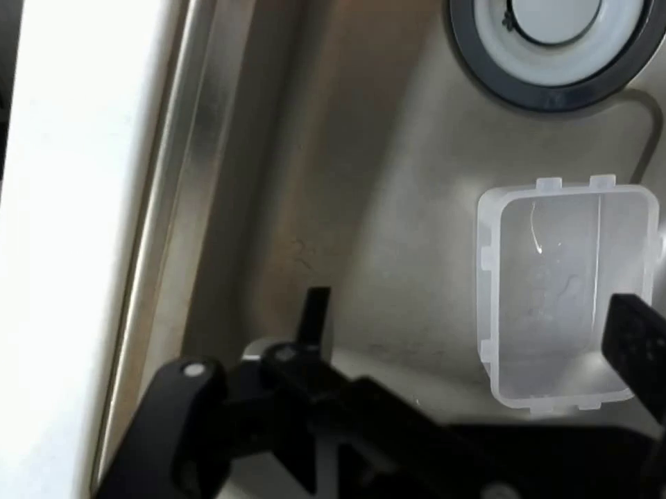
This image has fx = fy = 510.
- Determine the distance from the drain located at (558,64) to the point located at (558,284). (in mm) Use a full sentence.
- The distance separating the drain located at (558,64) and the point located at (558,284) is roughly 190 mm.
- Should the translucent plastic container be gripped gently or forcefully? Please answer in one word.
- Gently
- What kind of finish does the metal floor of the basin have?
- Dull, with faint scuffs
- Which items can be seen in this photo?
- The photo shows a metal sink with a drain, a clear plastic container, a white surface beside the sink, and parts of a black gripper.
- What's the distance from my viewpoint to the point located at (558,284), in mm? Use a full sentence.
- The distance from the camera to the point located at (558,284) is 443 mm.
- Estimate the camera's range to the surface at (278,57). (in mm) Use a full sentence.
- From the viewpoint of this photo, the surface at (278,57) is 352 mm away.
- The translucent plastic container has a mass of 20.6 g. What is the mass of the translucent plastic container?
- The translucent plastic container has a mass of 20.6 g.
